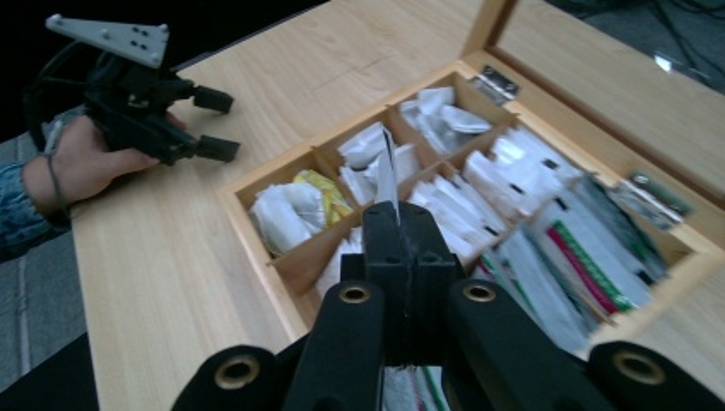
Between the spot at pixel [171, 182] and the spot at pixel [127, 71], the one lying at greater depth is the spot at pixel [171, 182].
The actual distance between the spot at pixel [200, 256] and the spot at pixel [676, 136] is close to 0.446 meters.
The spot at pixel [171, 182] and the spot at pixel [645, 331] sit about 0.431 meters from each other.
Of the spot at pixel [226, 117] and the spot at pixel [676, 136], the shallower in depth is the spot at pixel [676, 136].
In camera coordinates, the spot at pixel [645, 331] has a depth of 0.256 meters.
